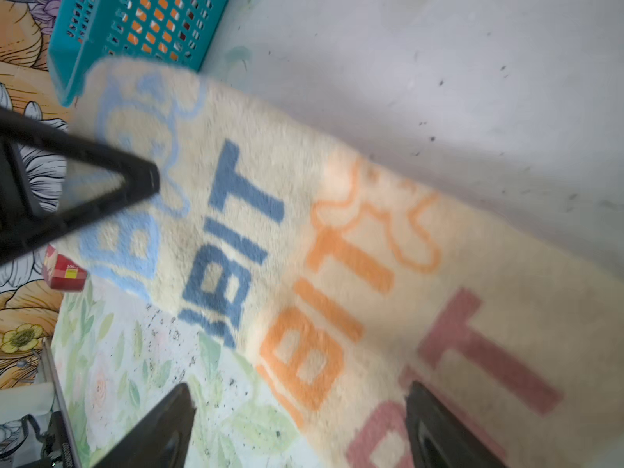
Looking through the camera, the teal basket at (x=163, y=30) is about 264mm away.
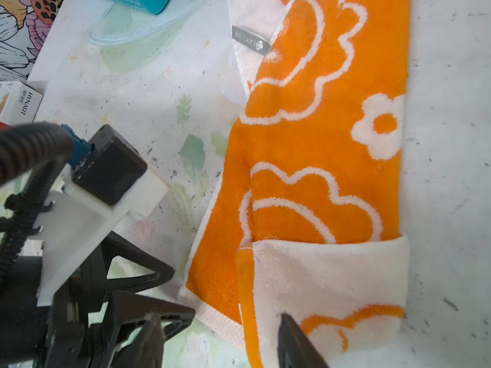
Looking through the camera, the towel at (x=300, y=247) is about 180mm away.
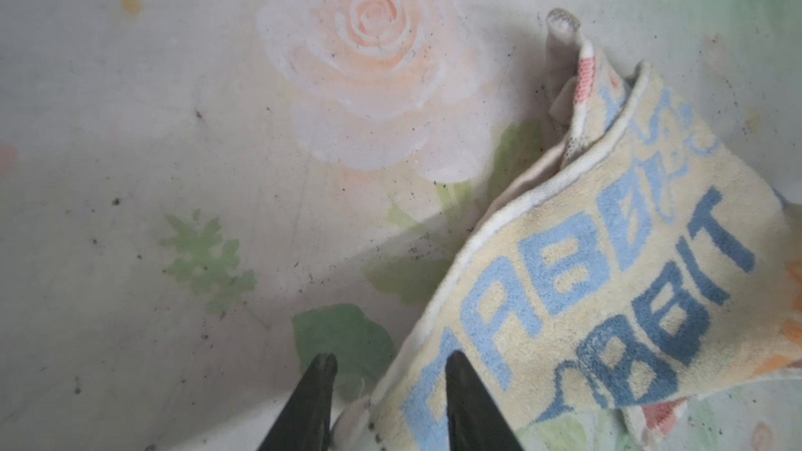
Looking through the camera, the cloth at (x=641, y=280) is about 158mm away.
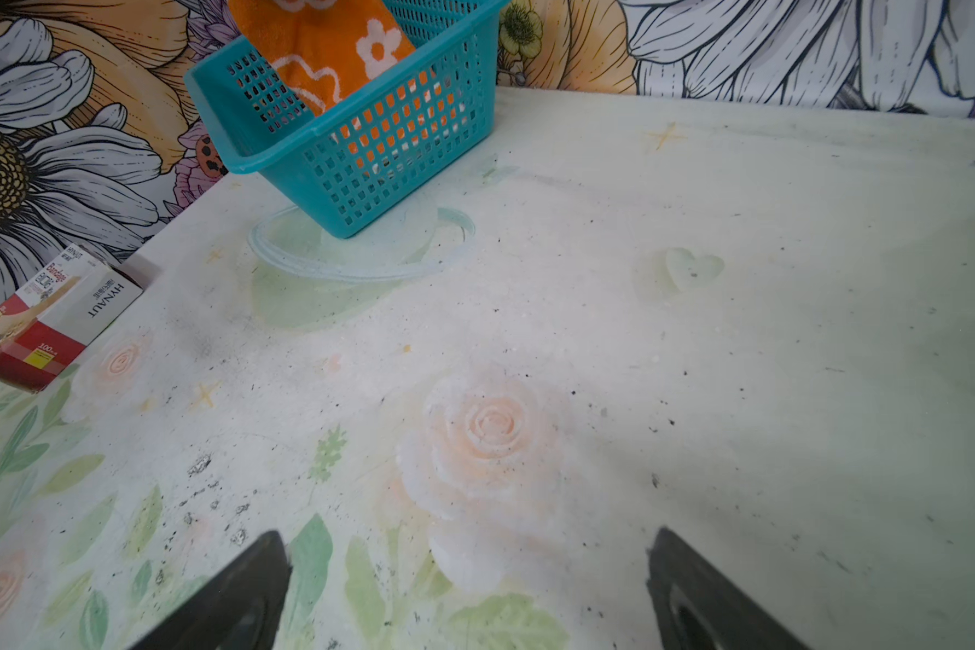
Looking through the camera, the towel at (x=329, y=40) is about 348mm away.
